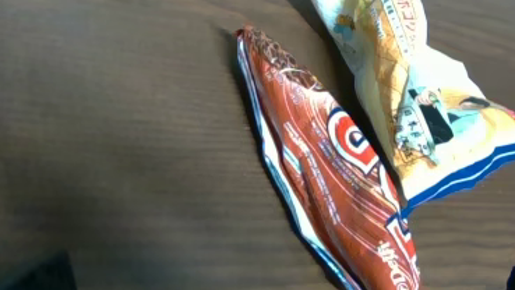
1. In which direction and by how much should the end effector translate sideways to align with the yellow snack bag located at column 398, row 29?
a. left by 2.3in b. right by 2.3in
b
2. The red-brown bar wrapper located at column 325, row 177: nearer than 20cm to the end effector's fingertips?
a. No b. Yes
b
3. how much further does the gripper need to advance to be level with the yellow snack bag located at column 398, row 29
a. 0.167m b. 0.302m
a
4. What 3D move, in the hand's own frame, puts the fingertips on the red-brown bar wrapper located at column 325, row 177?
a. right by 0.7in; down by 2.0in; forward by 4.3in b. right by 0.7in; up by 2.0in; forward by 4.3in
a
